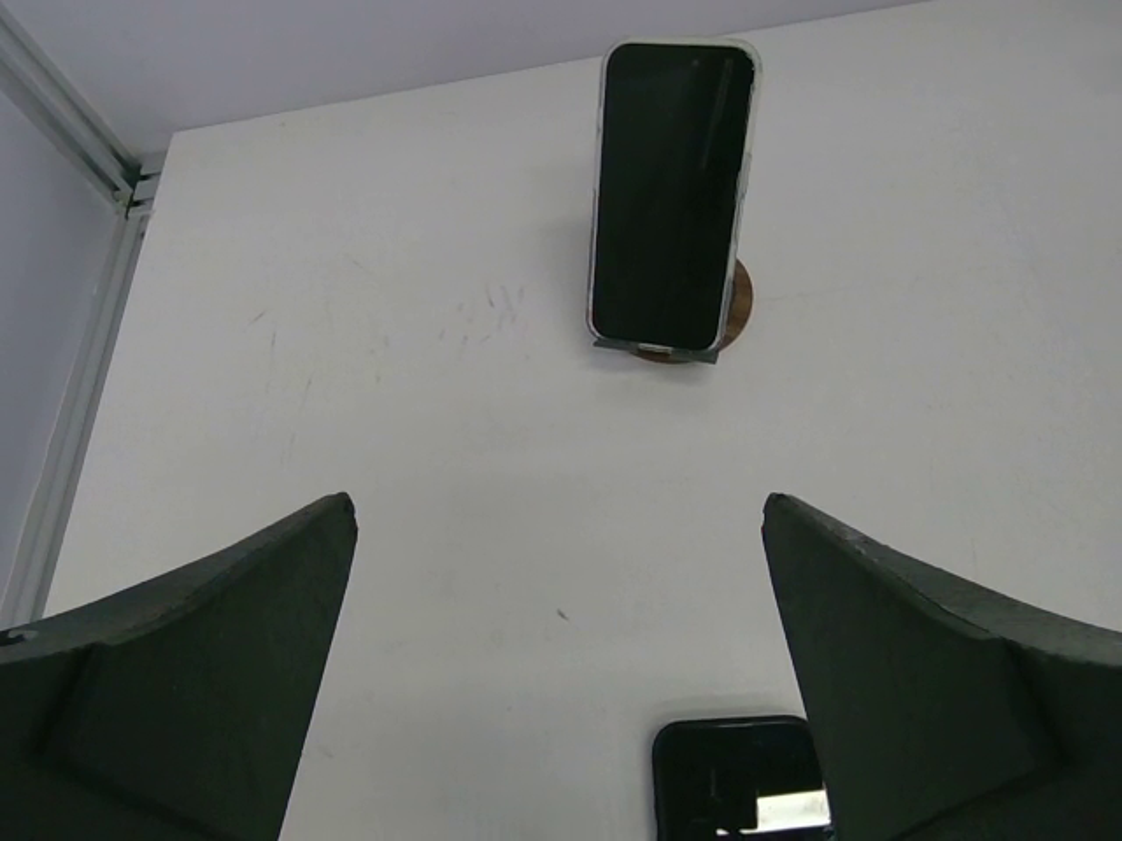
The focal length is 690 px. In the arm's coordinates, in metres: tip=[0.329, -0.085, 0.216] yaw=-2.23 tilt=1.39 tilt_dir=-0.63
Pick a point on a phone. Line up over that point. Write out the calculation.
Phone: pixel (675, 97)
Spot straight below the gripper: (622, 671)
Error right in the picture: about 0.043 m
Error up in the picture: about 0.237 m
Picture right, in the arm's axes = (cos(yaw), sin(yaw)) = (cos(-2.23), sin(-2.23)) = (-0.612, -0.790)
Picture up, in the arm's axes = (-sin(yaw), cos(yaw)) = (0.790, -0.612)
Move = error right * picture right + error up * picture up = 0.043 * (-0.612, -0.790) + 0.237 * (0.790, -0.612) = (0.161, -0.179) m
Target = tip + move = (0.329, -0.085) + (0.161, -0.179) = (0.490, -0.264) m
Length of the move = sqrt(0.161^2 + (-0.179)^2) = 0.241 m
Already lined up (within 0.02 m)? 0.241 >= 0.02, so no
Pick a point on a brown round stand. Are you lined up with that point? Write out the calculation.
Brown round stand: pixel (745, 302)
Spot straight below the gripper: (622, 671)
Error right in the picture: about 0.082 m
Error up in the picture: about 0.209 m
Picture right, in the arm's axes = (cos(yaw), sin(yaw)) = (cos(-2.23), sin(-2.23)) = (-0.612, -0.790)
Picture up, in the arm's axes = (-sin(yaw), cos(yaw)) = (0.790, -0.612)
Move = error right * picture right + error up * picture up = 0.082 * (-0.612, -0.790) + 0.209 * (0.790, -0.612) = (0.115, -0.193) m
Target = tip + move = (0.329, -0.085) + (0.115, -0.193) = (0.444, -0.278) m
Length of the move = sqrt(0.115^2 + (-0.193)^2) = 0.225 m
Lined up (within 0.02 m)? 0.225 >= 0.02, so no
